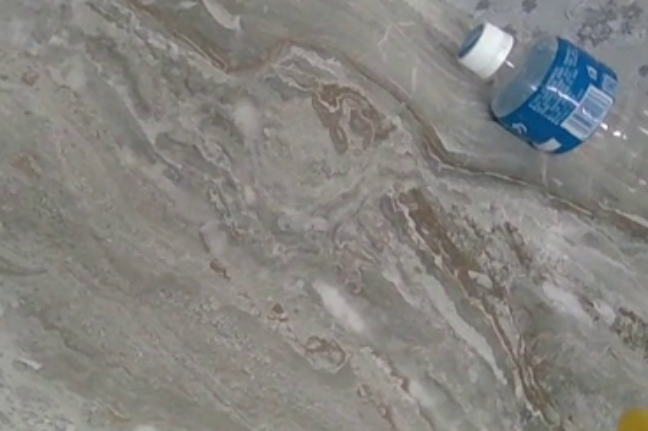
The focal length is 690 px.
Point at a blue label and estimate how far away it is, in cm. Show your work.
Position in the image: (550, 87)
Edge pixels: (530, 143), (596, 61)
Apparent size = √((596 - 530)² + (143 - 61)²) = 105 px
Actual size ≈ 6.2 cm
Distance = focal length · actual size / apparent size = 690 · 6.2 / 105 = 40.7 cm
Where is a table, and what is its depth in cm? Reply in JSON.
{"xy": [131, 296], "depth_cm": 29.7}
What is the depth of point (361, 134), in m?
0.399
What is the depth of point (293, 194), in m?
0.358
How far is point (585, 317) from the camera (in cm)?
40.6
